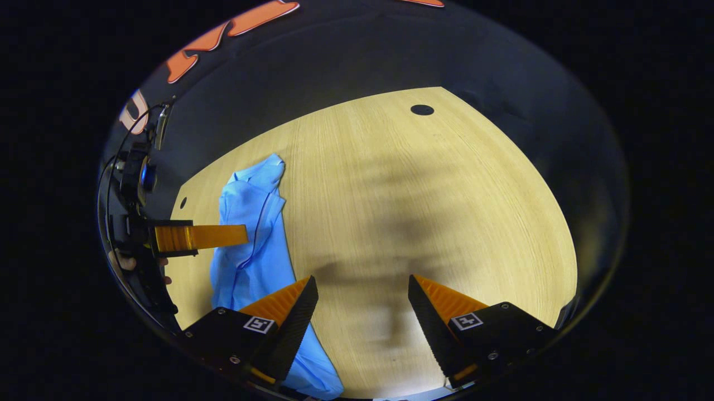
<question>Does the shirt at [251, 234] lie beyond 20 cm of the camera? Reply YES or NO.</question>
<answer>YES</answer>
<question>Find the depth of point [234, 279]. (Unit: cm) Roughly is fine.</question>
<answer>23 cm</answer>
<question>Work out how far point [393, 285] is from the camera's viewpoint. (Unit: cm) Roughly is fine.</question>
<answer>19 cm</answer>
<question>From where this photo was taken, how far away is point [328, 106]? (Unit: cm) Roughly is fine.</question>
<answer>44 cm</answer>
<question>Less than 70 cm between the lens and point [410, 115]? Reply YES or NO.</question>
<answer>YES</answer>
